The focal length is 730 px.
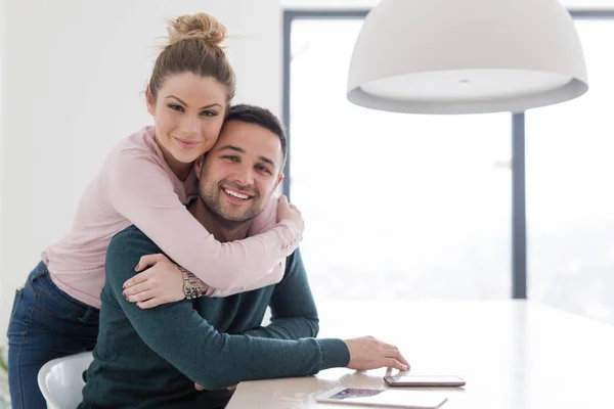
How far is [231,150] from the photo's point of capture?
1767 millimetres

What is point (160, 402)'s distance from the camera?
1.61 metres

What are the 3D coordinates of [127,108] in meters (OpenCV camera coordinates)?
(-1.07, -0.57, 4.36)

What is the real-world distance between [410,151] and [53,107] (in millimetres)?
2231

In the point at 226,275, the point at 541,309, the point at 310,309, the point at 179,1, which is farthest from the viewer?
the point at 179,1

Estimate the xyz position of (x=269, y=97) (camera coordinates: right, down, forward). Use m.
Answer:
(-0.23, -0.65, 4.43)

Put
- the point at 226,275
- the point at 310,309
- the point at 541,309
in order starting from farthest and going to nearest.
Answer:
1. the point at 541,309
2. the point at 310,309
3. the point at 226,275

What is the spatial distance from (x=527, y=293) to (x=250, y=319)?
3.47m

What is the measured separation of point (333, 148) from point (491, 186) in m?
1.07

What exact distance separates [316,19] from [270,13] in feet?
1.57

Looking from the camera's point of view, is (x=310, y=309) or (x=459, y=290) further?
(x=459, y=290)

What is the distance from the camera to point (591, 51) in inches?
192

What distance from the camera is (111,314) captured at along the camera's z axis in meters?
1.60

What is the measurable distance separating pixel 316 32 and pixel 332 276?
1.61 metres

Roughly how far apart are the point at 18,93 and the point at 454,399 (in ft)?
12.3

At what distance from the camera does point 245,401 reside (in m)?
1.31

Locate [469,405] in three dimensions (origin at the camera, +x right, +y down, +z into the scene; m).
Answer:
(0.28, 0.35, 1.27)

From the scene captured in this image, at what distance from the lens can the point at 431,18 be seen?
161 cm

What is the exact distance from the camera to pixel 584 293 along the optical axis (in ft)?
16.0

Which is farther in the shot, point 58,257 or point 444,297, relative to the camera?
point 444,297

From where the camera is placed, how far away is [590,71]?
4824 mm

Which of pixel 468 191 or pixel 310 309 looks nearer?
pixel 310 309

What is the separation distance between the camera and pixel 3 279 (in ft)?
14.1
